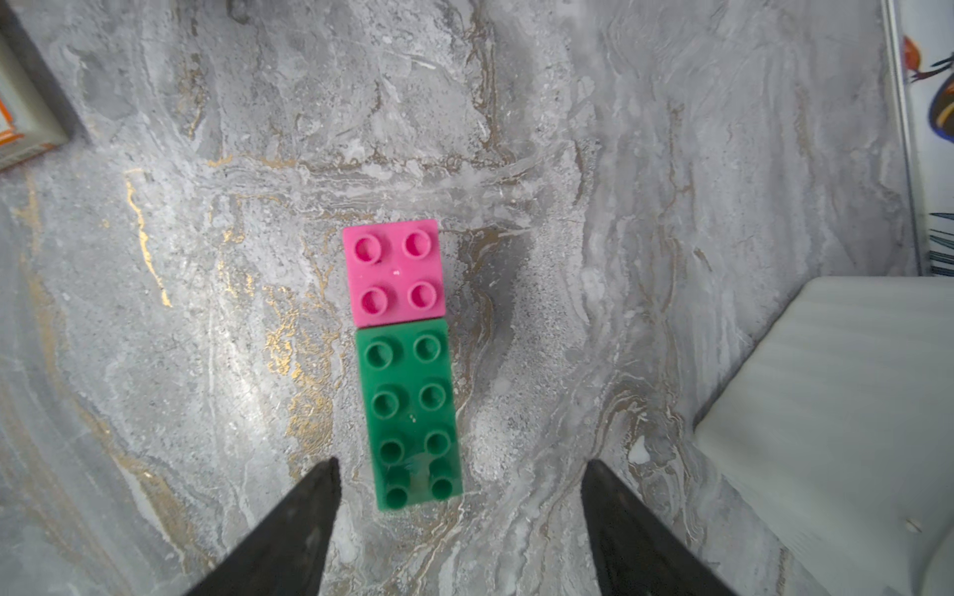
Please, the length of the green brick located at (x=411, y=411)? My estimate is 6.3cm.
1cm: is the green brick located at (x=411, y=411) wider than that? yes
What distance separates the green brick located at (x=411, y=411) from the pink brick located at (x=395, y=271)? Around 4.6cm, point to point.
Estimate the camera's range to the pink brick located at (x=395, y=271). It's roughly 11.3cm from the lens.
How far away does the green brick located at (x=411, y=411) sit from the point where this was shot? Its depth is about 11.7cm.
